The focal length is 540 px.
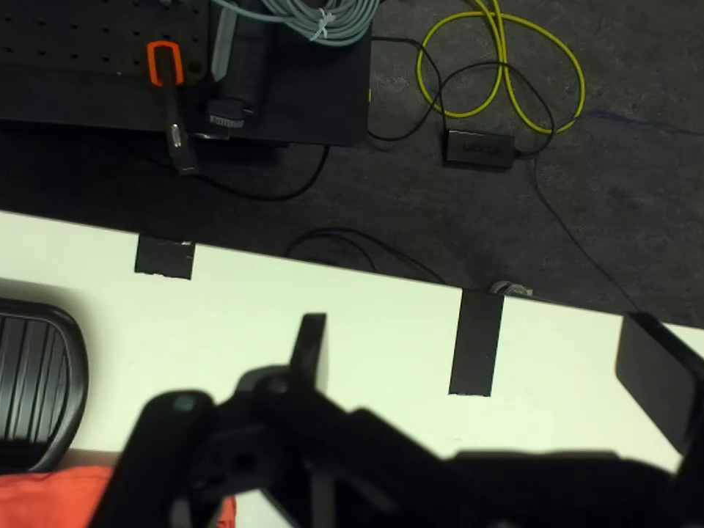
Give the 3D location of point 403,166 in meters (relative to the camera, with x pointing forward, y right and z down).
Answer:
(1.366, 0.132, -0.247)

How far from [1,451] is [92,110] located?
31.5cm

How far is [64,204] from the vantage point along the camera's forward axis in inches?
47.97

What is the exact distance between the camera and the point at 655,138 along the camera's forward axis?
1511 millimetres

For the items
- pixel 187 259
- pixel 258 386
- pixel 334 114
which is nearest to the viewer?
pixel 258 386

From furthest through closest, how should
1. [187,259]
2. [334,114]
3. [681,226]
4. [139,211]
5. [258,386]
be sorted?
1. [681,226]
2. [139,211]
3. [334,114]
4. [187,259]
5. [258,386]

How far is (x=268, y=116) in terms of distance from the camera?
551 mm

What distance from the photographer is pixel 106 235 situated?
0.486 m

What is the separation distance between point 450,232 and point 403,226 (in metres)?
0.130

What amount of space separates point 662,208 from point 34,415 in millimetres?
1601

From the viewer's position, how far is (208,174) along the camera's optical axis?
1273 millimetres

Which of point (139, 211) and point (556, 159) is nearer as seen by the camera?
point (139, 211)

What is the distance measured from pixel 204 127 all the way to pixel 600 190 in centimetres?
126.9

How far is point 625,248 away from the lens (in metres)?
1.510

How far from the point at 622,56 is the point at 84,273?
151.2 centimetres

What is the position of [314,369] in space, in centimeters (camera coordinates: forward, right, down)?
(12.6, -0.9, 2.5)

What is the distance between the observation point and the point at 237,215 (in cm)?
128.9

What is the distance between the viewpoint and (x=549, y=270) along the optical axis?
146.7 centimetres

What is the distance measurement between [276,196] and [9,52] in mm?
815

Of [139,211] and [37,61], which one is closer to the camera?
[37,61]

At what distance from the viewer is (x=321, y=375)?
138mm

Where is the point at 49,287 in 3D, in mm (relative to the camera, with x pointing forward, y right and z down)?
(480, -265, 20)

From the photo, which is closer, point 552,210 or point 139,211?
point 139,211
